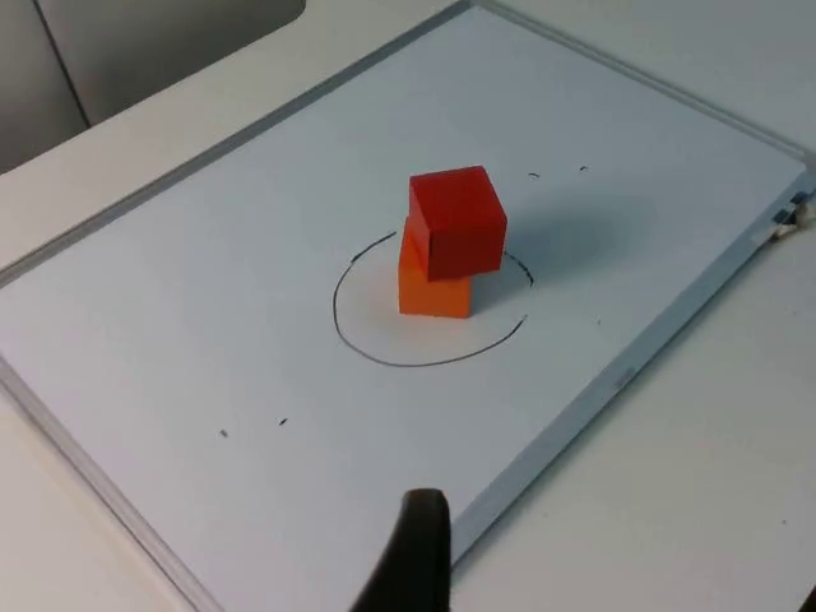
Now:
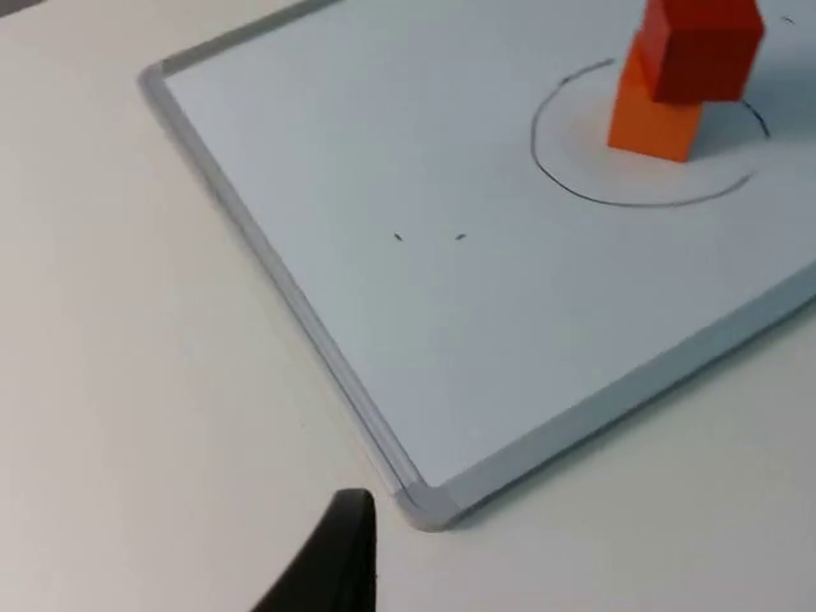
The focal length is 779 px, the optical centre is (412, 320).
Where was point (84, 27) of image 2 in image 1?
out of view
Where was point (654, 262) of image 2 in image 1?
[457, 417]
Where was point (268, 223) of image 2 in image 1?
[90, 442]
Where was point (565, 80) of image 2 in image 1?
[356, 257]
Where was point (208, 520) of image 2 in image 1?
out of view
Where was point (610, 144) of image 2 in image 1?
[402, 312]
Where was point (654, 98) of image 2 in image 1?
[429, 280]
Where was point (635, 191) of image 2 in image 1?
[431, 352]
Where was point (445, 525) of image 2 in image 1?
out of view
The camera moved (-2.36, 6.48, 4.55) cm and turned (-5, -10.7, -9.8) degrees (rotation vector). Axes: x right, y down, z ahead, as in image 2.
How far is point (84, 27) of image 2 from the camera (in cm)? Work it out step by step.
Same point in image 1: out of view, so can't triangulate
Estimated depth ≈ 61.9 cm
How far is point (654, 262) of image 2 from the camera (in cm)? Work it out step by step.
Same point in image 1: (457, 417)
Lens distortion: small
Corrected for the turn = (457, 417) rotated by (5, 10.7, 9.8) degrees = (593, 369)
Parallax in y = 369 - 262 = 107 px
Pixels from centre = 369 - 320 = 49 px
Depth = (focal length · move down - pixels from centre · move ahead) / parallax = (779 · 6.48 - 49 · 4.55) / 107 = (5047.92 - 222.95) / 107 = 4824.97 / 107 = 45.1 cm
